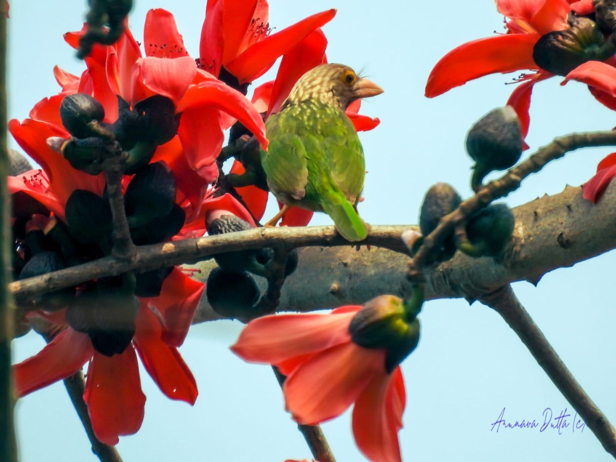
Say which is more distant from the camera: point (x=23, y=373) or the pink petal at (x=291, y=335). Probably point (x=23, y=373).
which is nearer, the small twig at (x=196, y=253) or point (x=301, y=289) That's the small twig at (x=196, y=253).
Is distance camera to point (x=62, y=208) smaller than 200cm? Yes
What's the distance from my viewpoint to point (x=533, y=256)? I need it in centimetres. It's 120cm away.
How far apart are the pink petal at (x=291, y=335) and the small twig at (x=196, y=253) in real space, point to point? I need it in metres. Roughly 0.15m.
